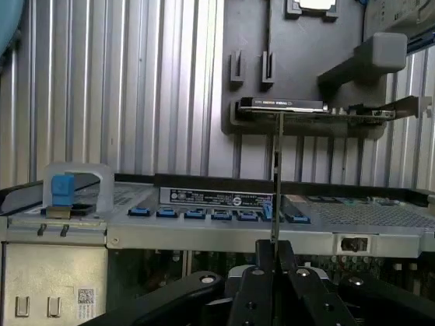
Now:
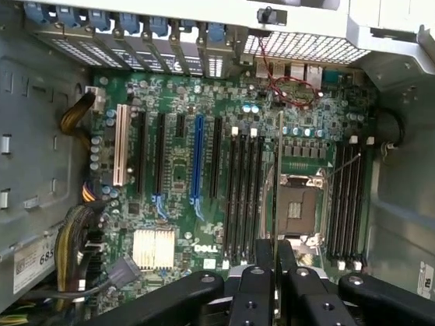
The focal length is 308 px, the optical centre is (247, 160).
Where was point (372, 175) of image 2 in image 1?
[413, 292]
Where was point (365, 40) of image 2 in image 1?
[430, 244]
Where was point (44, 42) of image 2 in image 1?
hidden
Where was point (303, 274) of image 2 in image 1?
on the gripper
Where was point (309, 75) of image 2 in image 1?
hidden
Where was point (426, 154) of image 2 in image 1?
out of view
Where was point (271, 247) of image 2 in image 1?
on the gripper
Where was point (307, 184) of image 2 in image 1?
hidden
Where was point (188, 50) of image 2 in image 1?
hidden
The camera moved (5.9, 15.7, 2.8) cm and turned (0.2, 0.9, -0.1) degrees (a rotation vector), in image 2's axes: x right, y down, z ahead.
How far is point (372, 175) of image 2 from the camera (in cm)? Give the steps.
Match in image 1: (413, 292)
Lens distortion: small
Corrected for the turn = (413, 292) rotated by (-0.2, -0.9, 0.1) degrees = (407, 292)
Disparity in y = 292 - 175 = 117 px
Pixels from centre = 292 - 160 = 132 px
Depth = (focal length × move down - pixels from centre × move ahead) / disparity = (308 × 15.7 - 132 × 2.8) / 117 = (4835.6 - 369.6) / 117 = 4466 / 117 = 38.2 cm
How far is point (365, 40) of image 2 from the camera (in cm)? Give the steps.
Match in image 1: (430, 244)
Lens distortion: small
Corrected for the turn = (430, 244) rotated by (-0.2, -0.9, 0.1) degrees = (424, 245)
Disparity in y = 245 - 40 = 205 px
Pixels from centre = 245 - 160 = 85 px
Depth = (focal length × move down - pixels from centre × move ahead) / disparity = (308 × 15.7 - 85 × 2.8) / 205 = (4835.6 - 238) / 205 = 4597.6 / 205 = 22.4 cm
